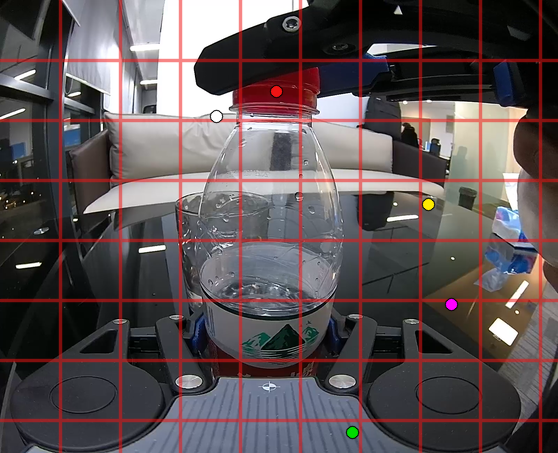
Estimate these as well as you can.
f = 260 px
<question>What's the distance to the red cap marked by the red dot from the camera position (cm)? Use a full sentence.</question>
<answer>The camera's distance to the red cap marked by the red dot comes out to 7cm.</answer>
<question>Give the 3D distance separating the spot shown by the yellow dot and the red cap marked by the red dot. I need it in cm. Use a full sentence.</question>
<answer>The distance of the spot shown by the yellow dot from the red cap marked by the red dot is about 72cm.</answer>
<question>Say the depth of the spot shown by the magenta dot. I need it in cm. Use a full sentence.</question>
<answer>The z-distance from the camera to the spot shown by the magenta dot is 22cm.</answer>
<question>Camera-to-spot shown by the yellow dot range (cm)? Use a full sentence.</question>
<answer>The photo places the spot shown by the yellow dot at a depth of 63cm.</answer>
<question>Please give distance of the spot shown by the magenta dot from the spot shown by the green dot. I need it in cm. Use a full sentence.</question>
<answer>The direct distance between the spot shown by the magenta dot and the spot shown by the green dot works out to 26cm.</answer>
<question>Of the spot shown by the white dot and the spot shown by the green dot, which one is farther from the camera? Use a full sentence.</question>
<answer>When the spot shown by the green dot and the spot shown by the white dot are compared by camera distance, the farther is the spot shown by the white dot.</answer>
